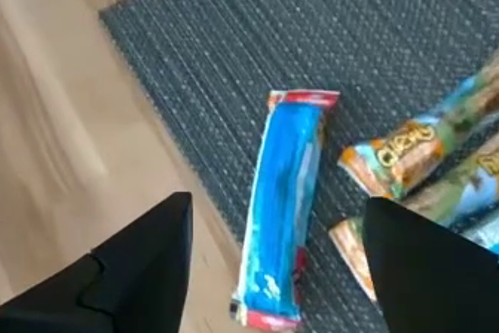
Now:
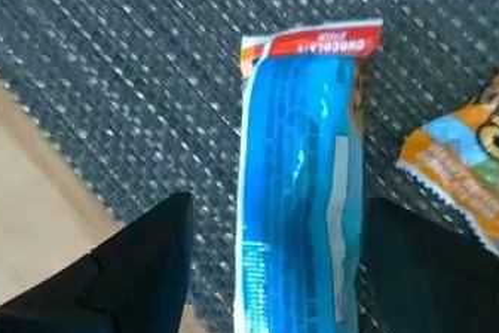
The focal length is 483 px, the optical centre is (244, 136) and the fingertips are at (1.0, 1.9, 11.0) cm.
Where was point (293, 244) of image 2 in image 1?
[279, 190]
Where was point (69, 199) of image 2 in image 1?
[170, 158]
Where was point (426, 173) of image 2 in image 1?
[352, 170]
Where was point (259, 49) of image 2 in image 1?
[278, 97]
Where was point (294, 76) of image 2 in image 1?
[293, 112]
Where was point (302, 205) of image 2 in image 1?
[286, 171]
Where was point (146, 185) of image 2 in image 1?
[212, 156]
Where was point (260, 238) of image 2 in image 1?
[265, 184]
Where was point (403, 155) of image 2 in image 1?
[341, 159]
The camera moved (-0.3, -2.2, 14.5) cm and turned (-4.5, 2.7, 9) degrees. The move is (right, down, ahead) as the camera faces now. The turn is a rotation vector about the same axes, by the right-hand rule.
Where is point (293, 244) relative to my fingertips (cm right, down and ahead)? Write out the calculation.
In image 1: (279, 190)
Lens distortion: small
Without the rotation = (279, 190) rotated by (4.5, -2.7, -9) degrees = (261, 148)
Disparity in y = 148 - 244 = -96 px
Pixels from centre = 148 - 136 = 12 px
Depth = (focal length × move down - pixels from centre × move ahead) / disparity = (483 × (-2.2) - 12 × 14.5) / (-96) = (-1062.6 - 174) / (-96) = -1236.6 / (-96) = 12.9 cm
Right of the camera = (x - centre x) × depth / focal length = (293 - 244) × 12.9 / 483 = 1.3 cm
Down from the camera = (y - centre y) × depth / focal length = (244 - 136) × 12.9 / 483 = 2.9 cm
From the fingertips = (right, down, depth) - fingertips = (1.3, 2.9, 12.9) - (1.0, 1.9, 11.0) = (0.3, 1.0, 1.9) cm
Between the fingers? maybe
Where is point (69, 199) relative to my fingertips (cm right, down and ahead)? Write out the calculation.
In image 1: (170, 158)
Lens distortion: small
Without the rotation = (170, 158) rotated by (4.5, -2.7, -9) degrees = (148, 133)
Disparity in x = 148 - 69 = 79 px
Pixels from centre = 148 - 244 = -96 px
Depth = (focal length × move right - pixels from centre × move ahead) / disparity = (483 × (-0.3) - (-96) × 14.5) / 79 = (-144.9 - (-1392)) / 79 = 1247.1 / 79 = 15.8 cm
Right of the camera = (x - centre x) × depth / focal length = (69 - 244) × 15.8 / 483 = -5.7 cm
Down from the camera = (y - centre y) × depth / focal length = (199 - 136) × 15.8 / 483 = 2.1 cm
From the fingertips = (right, down, depth) - fingertips = (-5.7, 2.1, 15.8) - (1.0, 1.9, 11.0) = (-6.7, 0.2, 4.8) cm
Between the fingers? no
